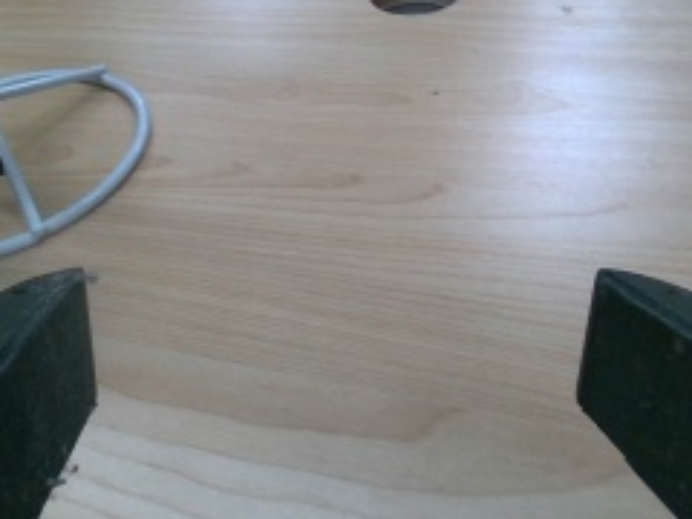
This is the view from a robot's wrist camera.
Checking the point at (x=647, y=220) against the point at (x=508, y=50), the one with less depth is the point at (x=647, y=220).
As far as I can tell, the point at (x=598, y=350) is 9.7 cm from the camera.
The picture puts the point at (x=289, y=500) at a depth of 16.8 cm.
Along the camera's viewing axis, the point at (x=641, y=226) is 23.0 cm out.
The picture puts the point at (x=286, y=197) at a depth of 25.0 cm.
The depth at the point at (x=240, y=445) is 17.9 cm.
The point at (x=286, y=197) and the point at (x=598, y=350) are 16.9 cm apart.
